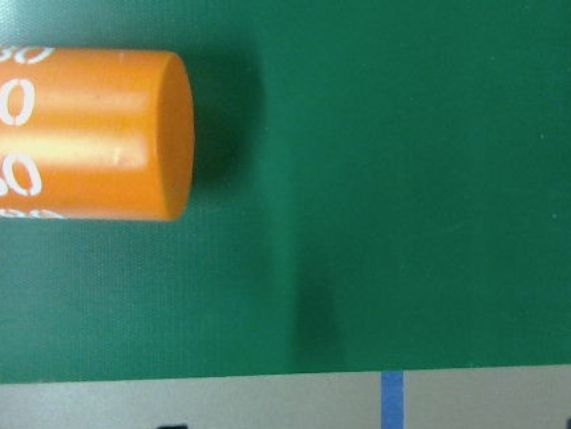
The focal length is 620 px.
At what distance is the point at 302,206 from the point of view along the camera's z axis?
0.630 feet

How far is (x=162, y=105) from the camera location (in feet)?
0.525

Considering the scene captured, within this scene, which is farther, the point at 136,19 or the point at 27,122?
the point at 136,19

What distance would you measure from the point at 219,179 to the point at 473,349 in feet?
0.316

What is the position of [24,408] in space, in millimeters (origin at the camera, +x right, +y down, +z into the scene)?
(-114, 85, 279)

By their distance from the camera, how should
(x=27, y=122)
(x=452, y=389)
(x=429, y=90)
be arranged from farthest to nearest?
(x=452, y=389) > (x=429, y=90) > (x=27, y=122)

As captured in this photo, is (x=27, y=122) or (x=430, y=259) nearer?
(x=27, y=122)

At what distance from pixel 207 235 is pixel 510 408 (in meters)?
0.164

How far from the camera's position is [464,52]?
0.184 metres

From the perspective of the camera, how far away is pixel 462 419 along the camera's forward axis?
0.269m

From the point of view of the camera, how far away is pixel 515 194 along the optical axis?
188 mm

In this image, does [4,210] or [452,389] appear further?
[452,389]

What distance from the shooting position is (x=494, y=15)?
0.599 feet

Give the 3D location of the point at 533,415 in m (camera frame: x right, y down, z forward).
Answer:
(0.110, 0.089, 0.267)

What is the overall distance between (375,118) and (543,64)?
0.177 feet

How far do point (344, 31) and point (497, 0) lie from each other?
0.047 meters

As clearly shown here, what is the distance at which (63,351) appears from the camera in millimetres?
200

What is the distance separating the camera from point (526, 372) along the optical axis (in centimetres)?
26.5

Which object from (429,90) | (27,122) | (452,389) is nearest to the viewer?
(27,122)

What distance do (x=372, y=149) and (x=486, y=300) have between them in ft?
0.197

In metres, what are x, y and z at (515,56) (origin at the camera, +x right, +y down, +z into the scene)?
(0.070, -0.048, 0.183)

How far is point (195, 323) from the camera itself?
197 mm

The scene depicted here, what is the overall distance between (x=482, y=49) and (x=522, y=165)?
37 millimetres
